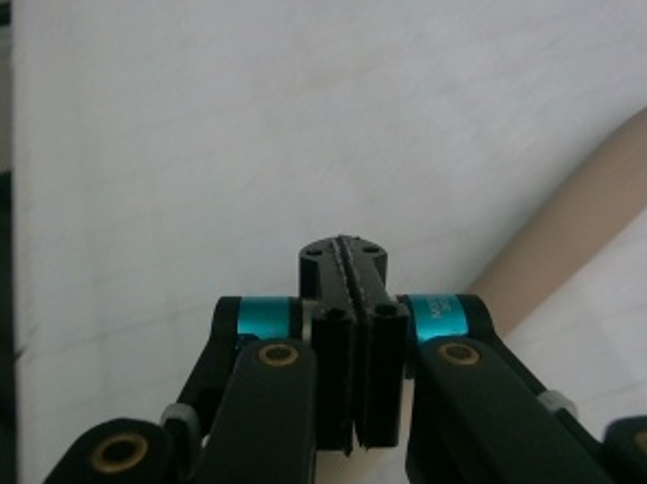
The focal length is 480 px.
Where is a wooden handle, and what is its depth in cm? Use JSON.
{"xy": [643, 153], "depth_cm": 15.5}
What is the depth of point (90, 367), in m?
0.145
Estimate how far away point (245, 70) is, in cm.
19.2
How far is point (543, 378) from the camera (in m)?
0.131
